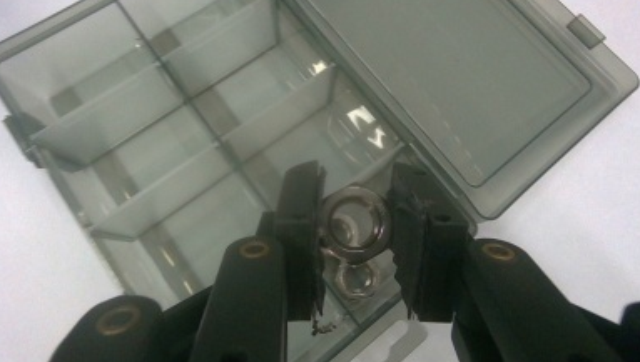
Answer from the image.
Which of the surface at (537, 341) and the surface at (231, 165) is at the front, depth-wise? surface at (537, 341)
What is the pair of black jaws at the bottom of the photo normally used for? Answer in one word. Gripping
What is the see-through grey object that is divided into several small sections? It is a plastic compartment box with its lid open.
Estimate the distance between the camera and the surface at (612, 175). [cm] 20.1
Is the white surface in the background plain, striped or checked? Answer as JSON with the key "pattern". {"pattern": "plain"}
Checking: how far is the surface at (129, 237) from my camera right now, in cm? 17.4
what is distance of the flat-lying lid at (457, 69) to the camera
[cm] 21.2
